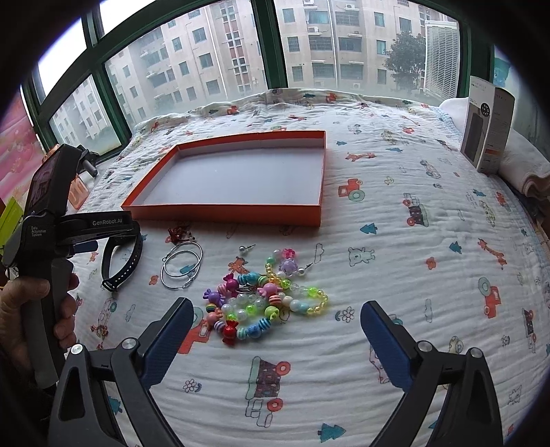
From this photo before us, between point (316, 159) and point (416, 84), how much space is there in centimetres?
50.6

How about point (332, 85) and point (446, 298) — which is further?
point (332, 85)

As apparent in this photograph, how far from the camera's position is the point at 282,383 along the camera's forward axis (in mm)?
127

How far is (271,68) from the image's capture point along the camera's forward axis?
0.43 m

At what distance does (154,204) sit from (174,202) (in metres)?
0.04

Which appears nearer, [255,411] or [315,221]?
[255,411]

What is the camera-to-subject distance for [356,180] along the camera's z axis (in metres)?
0.26

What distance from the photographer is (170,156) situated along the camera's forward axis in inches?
14.45

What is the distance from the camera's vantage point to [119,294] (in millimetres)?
198

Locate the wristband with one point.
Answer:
[124, 261]

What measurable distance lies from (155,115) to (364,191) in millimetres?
734

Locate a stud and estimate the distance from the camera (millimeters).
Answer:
(245, 249), 211 millimeters

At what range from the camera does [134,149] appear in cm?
52.3

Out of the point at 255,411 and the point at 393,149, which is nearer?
the point at 255,411

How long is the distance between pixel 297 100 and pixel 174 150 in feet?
1.10

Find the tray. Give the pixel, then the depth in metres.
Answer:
[223, 210], 0.225 metres

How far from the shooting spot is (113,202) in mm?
346

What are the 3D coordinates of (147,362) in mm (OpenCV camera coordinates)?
(-48, 47, 58)

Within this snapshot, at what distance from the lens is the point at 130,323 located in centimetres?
17.2

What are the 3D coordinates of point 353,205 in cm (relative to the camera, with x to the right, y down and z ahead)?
(8.9, -3.7, 23.1)
